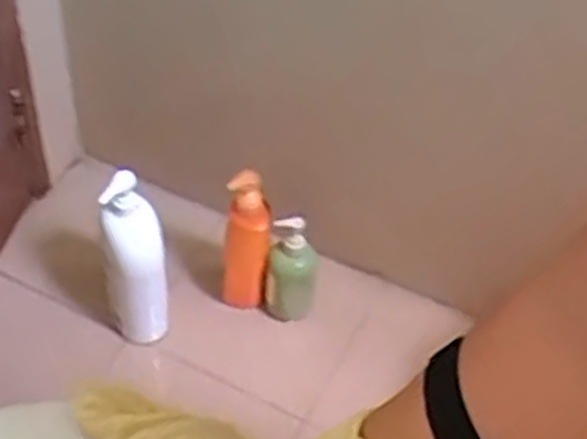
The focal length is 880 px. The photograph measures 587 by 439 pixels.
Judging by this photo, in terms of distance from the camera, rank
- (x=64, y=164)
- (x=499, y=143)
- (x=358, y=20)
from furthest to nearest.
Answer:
(x=64, y=164)
(x=499, y=143)
(x=358, y=20)

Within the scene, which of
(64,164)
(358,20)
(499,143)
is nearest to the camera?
(358,20)

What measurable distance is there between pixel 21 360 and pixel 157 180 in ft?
1.773

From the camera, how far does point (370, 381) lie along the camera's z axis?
1.343m

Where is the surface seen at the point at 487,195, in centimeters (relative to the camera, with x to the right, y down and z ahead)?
(31.8, -3.9, 146.1)

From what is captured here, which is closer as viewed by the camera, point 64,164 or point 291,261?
point 291,261

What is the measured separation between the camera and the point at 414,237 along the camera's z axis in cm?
147.7

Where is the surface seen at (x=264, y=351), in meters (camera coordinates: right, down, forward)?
(-0.044, 0.201, 1.331)

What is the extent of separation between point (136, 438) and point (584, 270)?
0.268 metres

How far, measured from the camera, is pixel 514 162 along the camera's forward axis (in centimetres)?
145.8

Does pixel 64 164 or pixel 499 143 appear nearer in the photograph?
pixel 499 143

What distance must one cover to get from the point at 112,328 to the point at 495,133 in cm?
68.6

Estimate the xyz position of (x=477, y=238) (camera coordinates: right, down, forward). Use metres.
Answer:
(0.306, 0.033, 1.485)

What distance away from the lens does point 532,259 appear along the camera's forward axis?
1.487 m

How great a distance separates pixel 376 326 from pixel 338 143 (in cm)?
29.4

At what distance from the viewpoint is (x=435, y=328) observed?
143.5 cm

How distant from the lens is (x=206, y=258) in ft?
4.963

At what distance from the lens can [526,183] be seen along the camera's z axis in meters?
1.459

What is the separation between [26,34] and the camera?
4.380 feet

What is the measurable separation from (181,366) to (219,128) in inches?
22.90

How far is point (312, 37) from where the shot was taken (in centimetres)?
128.2

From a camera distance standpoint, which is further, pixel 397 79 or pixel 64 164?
pixel 64 164

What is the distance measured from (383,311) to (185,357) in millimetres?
323
